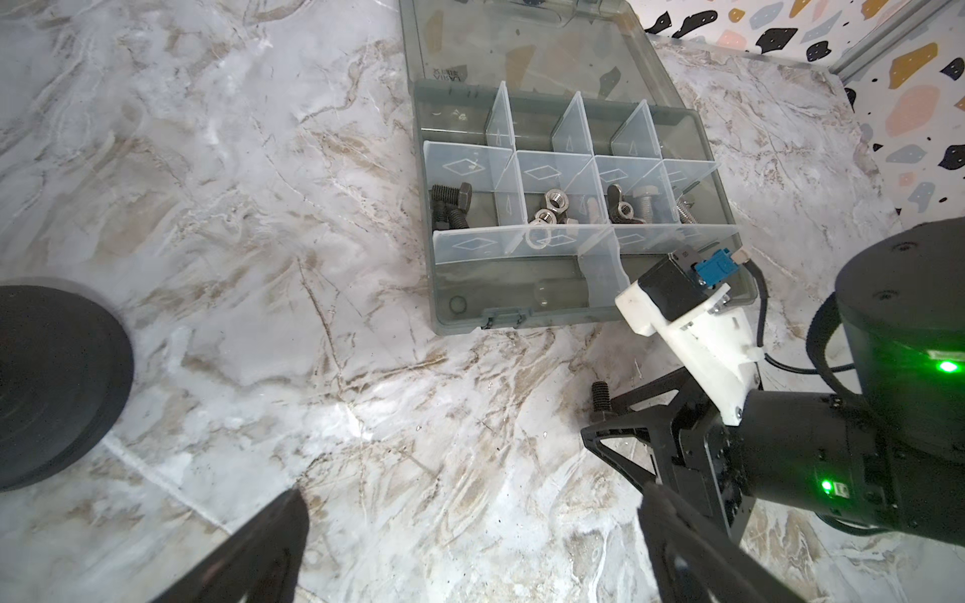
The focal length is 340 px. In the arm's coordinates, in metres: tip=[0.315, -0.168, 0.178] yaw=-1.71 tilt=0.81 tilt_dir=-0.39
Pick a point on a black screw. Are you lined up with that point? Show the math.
Black screw: at (600, 399)
Spot straight below the gripper: (419, 456)
Error right in the picture ≈ 0.147 m
Error up in the picture ≈ 0.039 m
Picture right, in the arm's axes = (cos(yaw), sin(yaw)) = (cos(-1.71), sin(-1.71)) = (-0.139, -0.990)
Picture up, in the arm's axes = (-sin(yaw), cos(yaw)) = (0.990, -0.139)
Move = error right × picture right + error up × picture up = 0.147 × (-0.139, -0.990) + 0.039 × (0.990, -0.139) = (0.018, -0.151) m
Goal = tip + move = (0.315, -0.168) + (0.018, -0.151) = (0.333, -0.319) m
Distance to move = √(0.018² + (-0.151)²) = 0.152 m
Lined up (within 0.02 m)? 0.152 ≥ 0.02, so no
